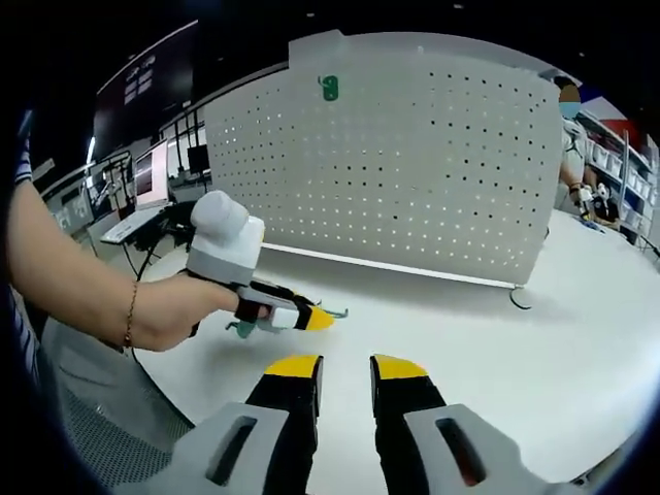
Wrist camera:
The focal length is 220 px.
What is the depth value of the spot at pixel <452, 104>, in centimeters? Format: JSON
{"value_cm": 22.2}

how far away is the pegboard at <414, 175> from the camera in this shot
Use centimeters. Format: JSON
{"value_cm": 29.9}

Estimate the distance between the camera and the spot at pixel <160, 305>. Use centimeters. Format: JSON
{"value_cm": 12.1}

